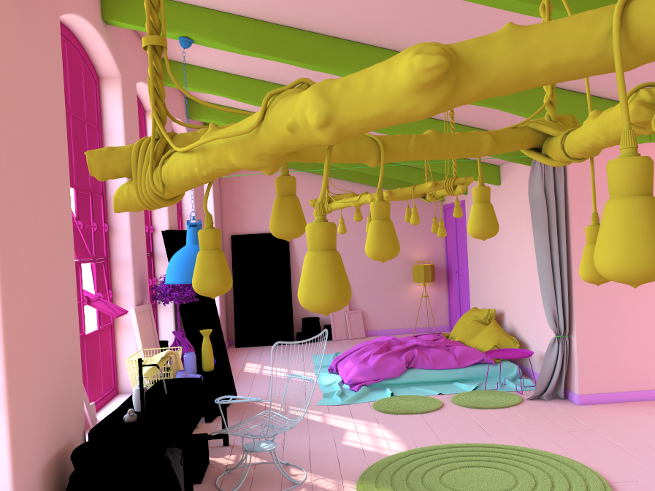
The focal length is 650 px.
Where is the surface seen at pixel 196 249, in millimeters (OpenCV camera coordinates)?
(-1049, 36, 5200)

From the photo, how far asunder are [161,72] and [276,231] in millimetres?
529

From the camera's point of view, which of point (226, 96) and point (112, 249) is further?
point (226, 96)

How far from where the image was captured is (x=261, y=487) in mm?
5208

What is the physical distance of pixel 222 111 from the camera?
9266 mm

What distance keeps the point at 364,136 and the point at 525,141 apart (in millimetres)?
577

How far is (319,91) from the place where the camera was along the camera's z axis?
1076mm

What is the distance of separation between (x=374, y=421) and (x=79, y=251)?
12.1ft

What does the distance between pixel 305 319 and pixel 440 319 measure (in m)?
2.78

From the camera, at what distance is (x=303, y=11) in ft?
16.0

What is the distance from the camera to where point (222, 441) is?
654 centimetres

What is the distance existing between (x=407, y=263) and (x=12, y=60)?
10.3 m

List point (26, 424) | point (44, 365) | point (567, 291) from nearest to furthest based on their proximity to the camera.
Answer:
1. point (26, 424)
2. point (44, 365)
3. point (567, 291)

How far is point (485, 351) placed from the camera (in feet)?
29.0

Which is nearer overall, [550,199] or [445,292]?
[550,199]

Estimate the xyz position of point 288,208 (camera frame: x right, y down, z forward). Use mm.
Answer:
(-103, -99, 1726)

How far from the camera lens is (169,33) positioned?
17.2 ft

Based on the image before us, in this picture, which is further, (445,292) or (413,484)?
(445,292)

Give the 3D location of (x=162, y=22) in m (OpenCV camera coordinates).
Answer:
(-0.44, -0.60, 1.74)

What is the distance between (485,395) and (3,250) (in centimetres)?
592

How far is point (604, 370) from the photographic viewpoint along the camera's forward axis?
7.17 metres

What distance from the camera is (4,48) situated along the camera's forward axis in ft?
11.1

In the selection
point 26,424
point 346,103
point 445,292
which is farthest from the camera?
point 445,292
